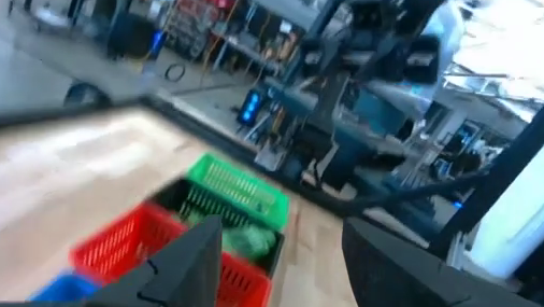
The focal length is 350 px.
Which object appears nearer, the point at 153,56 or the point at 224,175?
the point at 224,175

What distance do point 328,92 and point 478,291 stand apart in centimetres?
66.7

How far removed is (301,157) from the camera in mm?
753

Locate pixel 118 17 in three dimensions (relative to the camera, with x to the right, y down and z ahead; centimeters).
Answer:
(-145.1, -127.9, 325.0)

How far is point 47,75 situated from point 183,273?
9.351ft

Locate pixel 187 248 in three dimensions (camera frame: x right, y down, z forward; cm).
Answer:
(-2.0, 2.2, 7.9)

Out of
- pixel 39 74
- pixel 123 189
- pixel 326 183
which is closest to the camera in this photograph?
pixel 123 189

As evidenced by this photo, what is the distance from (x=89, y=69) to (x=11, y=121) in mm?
2727

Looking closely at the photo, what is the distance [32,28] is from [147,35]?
0.998 meters

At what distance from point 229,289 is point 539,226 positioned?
29.25 inches

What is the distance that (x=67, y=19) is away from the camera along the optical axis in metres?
3.428

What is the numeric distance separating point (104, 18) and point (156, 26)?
562 millimetres

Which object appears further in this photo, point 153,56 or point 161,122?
point 153,56

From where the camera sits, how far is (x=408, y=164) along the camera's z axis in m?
1.128

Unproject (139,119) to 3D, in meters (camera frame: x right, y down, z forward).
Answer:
(-0.253, -0.065, 0.650)

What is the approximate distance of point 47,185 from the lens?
382 mm

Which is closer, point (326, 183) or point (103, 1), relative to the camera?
point (326, 183)

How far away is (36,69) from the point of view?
239.2cm

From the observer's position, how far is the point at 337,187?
1028 millimetres

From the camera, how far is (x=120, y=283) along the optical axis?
6.1 cm

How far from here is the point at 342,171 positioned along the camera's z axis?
1013mm

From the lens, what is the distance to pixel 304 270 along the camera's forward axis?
0.497 m

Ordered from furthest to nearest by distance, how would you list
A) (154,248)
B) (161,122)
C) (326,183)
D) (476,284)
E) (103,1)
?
(103,1) → (326,183) → (161,122) → (154,248) → (476,284)
